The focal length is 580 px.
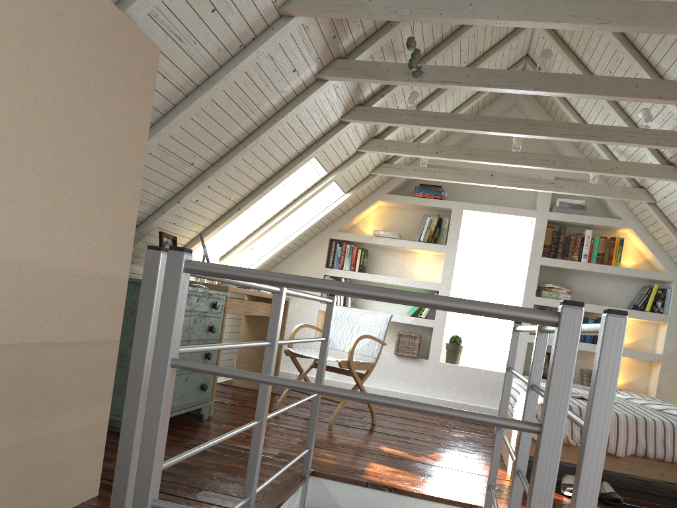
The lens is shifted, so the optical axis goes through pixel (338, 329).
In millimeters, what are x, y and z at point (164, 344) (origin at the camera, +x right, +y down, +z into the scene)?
(-299, 25, 998)

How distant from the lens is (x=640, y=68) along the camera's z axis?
3164mm

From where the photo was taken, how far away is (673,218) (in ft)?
13.6

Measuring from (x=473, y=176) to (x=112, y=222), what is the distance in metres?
3.24

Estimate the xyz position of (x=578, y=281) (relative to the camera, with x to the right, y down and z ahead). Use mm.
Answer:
(2056, -413, 4987)

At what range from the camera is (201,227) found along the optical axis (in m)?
3.58

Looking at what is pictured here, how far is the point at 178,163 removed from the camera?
2789 mm

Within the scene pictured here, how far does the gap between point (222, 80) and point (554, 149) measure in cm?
359

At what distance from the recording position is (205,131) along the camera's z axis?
2689mm

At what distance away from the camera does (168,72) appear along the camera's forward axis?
7.19ft

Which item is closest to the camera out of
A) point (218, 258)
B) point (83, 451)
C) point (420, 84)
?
point (83, 451)

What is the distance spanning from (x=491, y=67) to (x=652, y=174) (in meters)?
1.38

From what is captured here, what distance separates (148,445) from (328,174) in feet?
11.0

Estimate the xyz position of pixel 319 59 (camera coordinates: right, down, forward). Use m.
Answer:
(-0.09, -1.27, 2.74)

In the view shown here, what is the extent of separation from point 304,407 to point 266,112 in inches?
88.3

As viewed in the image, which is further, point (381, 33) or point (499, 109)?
point (499, 109)

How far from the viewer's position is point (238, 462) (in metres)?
2.68

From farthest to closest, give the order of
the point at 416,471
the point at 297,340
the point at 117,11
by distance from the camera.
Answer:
the point at 416,471
the point at 297,340
the point at 117,11

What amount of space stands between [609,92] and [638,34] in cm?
79

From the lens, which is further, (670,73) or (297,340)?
(670,73)

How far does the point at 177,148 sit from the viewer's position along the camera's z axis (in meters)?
2.67

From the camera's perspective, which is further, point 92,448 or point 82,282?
point 92,448

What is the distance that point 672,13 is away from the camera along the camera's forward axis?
197 centimetres
